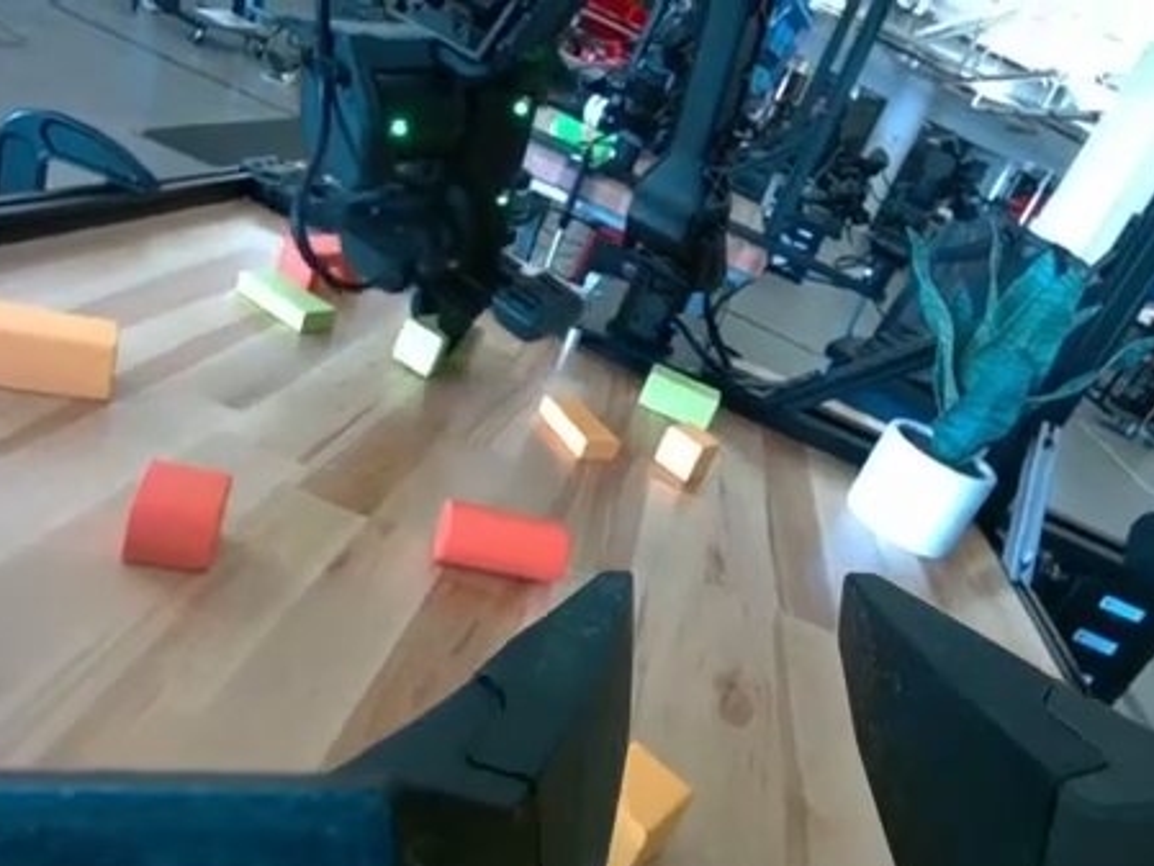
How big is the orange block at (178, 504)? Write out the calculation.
True span ≈ 3.9 cm
Edge pixels: (167, 565), (186, 467)
Span in pixels = sqrt((186 - 167)^2 + (565 - 467)^2) = 100 px
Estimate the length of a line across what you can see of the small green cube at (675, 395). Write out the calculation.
True span ≈ 6.2 cm
Edge pixels: (647, 384), (716, 412)
Span in pixels = sqrt((716 - 647)^2 + (412 - 384)^2) = 74 px
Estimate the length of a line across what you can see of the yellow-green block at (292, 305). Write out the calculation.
True span ≈ 6.9 cm
Edge pixels: (239, 274), (330, 327)
Span in pixels = sqrt((330 - 239)^2 + (327 - 274)^2) = 105 px
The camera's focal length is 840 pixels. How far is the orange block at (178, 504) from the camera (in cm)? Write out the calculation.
Depth = focal length * true span / span in pixels = 840 * 3.9 / 100 = 32.8 cm
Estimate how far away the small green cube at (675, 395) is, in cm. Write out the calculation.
Depth = focal length * true span / span in pixels = 840 * 6.2 / 74 = 70.4 cm
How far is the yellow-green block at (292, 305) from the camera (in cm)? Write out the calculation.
Depth = focal length * true span / span in pixels = 840 * 6.9 / 105 = 55.2 cm
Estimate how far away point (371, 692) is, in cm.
31.7
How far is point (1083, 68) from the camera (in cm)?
367.5
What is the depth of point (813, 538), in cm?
60.9
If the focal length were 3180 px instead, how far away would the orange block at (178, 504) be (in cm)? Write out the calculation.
Depth = focal length * true span / span in pixels = 3180 * 3.9 / 100 = 124.0 cm
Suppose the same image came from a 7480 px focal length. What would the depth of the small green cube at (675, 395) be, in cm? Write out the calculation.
Depth = focal length * true span / span in pixels = 7480 * 6.2 / 74 = 626.7 cm
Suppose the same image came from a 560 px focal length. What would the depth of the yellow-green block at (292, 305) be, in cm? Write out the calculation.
Depth = focal length * true span / span in pixels = 560 * 6.9 / 105 = 36.8 cm
